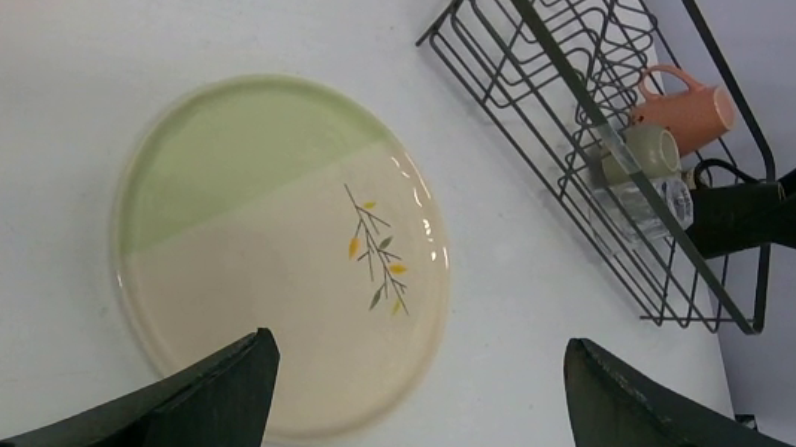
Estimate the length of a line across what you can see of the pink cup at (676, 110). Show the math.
Physical size: about 9.2 cm
Edge pixels: (643, 96), (726, 132)
Size in pixels = sqrt((726 - 643)^2 + (132 - 96)^2) = 90 px
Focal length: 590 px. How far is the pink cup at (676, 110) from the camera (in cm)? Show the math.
Depth = focal length * physical size / size in pixels = 590 * 9.2 / 90 = 60.3 cm
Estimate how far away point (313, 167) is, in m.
0.35
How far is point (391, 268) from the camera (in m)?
0.38
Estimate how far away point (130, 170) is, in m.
0.28
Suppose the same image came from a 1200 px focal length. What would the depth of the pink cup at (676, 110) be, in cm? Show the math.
Depth = focal length * physical size / size in pixels = 1200 * 9.2 / 90 = 122.7 cm
